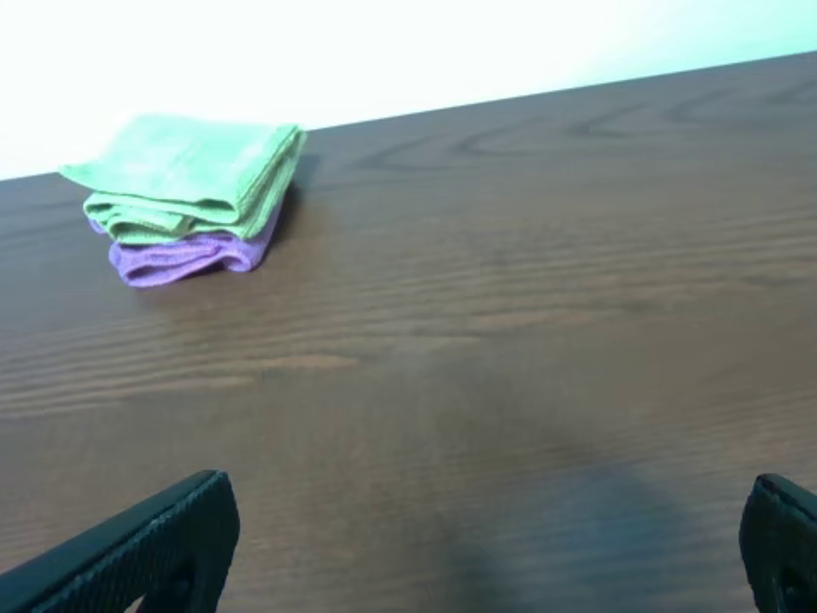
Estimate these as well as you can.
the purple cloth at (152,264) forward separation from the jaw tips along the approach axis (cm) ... 30
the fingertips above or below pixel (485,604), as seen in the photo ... above
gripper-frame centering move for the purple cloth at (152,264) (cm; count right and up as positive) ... -24, -8
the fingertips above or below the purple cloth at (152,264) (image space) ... below
